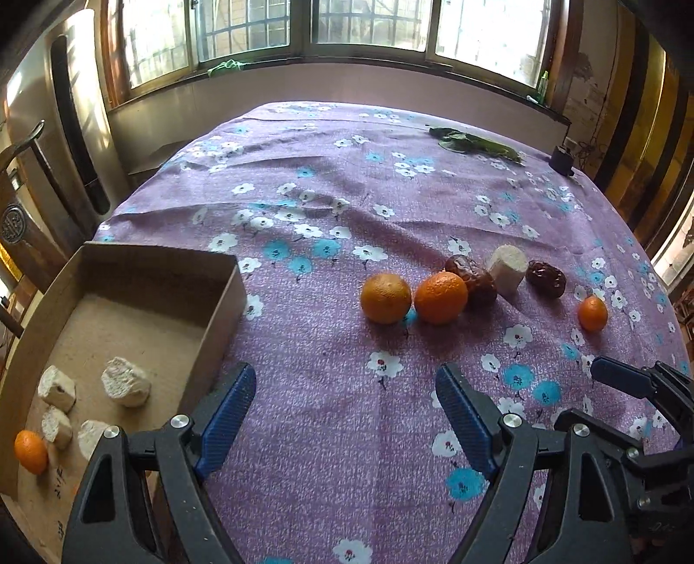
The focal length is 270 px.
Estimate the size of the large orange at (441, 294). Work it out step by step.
True size ≈ 3.5 cm
Edges: (425, 320), (456, 274)
Apparent size = √((456 - 425)² + (320 - 274)²) = 55 px
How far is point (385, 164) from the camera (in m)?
0.320
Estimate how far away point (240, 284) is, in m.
0.161
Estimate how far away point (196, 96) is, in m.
0.972
